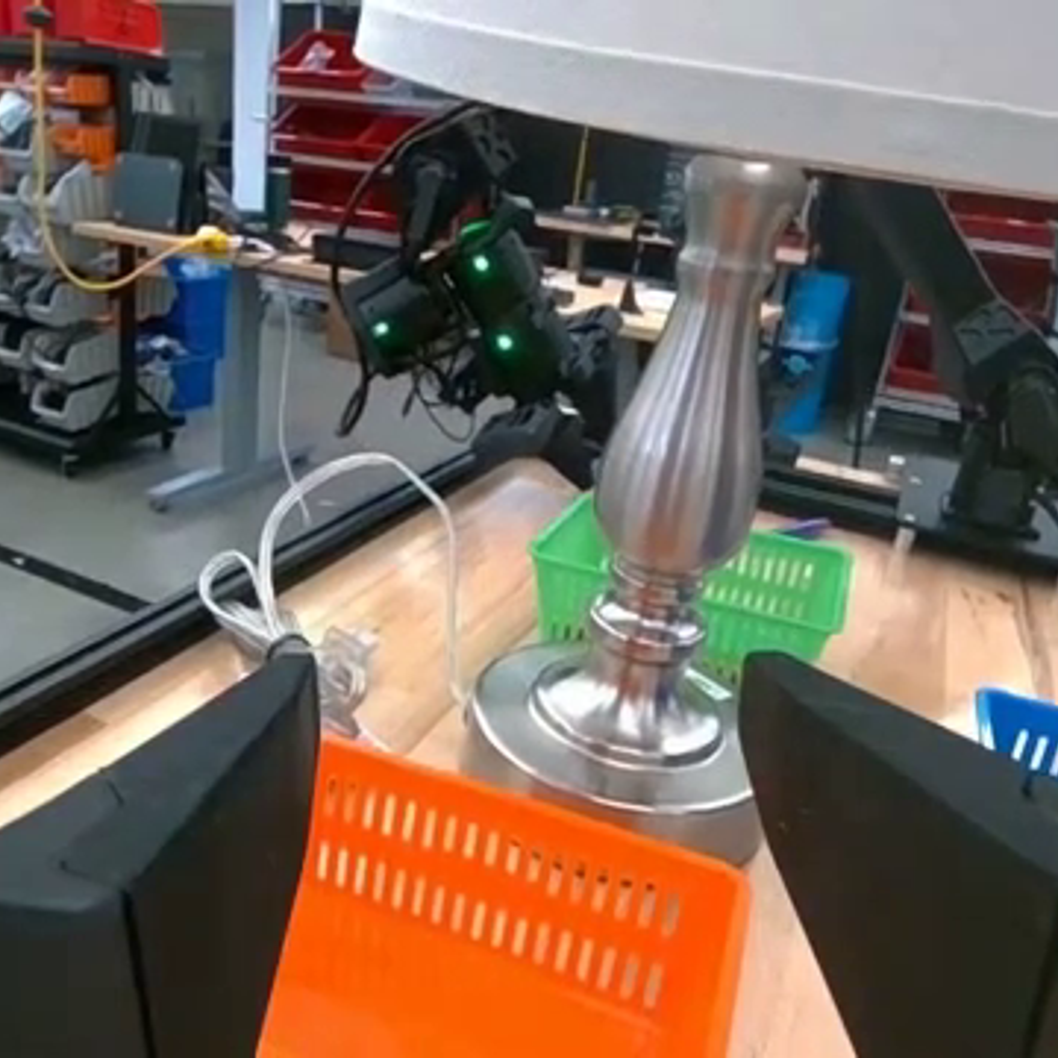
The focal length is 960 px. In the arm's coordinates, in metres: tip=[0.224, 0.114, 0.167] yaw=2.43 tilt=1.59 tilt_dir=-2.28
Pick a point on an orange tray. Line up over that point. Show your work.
Orange tray: at (504, 894)
Going straight down, the gripper lands: below the image
Error right in the image ~ 0.020 m
Error up in the image ~ 0.145 m
Image right, in the arm's axes = (cos(yaw), sin(yaw)) = (cos(2.43), sin(2.43)) = (-0.757, 0.653)
Image up, in the arm's axes = (-sin(yaw), cos(yaw)) = (-0.653, -0.757)
Move = error right * image right + error up * image up = 0.020 * (-0.757, 0.653) + 0.145 * (-0.653, -0.757) = (-0.110, -0.097) m
Goal = tip + move = (0.224, 0.114) + (-0.110, -0.097) = (0.114, 0.017) m
Distance to move = sqrt((-0.110)**2 + (-0.097)**2) = 0.147 m
Lined up to begin with (within 0.02 m)? 0.147 >= 0.02, so no
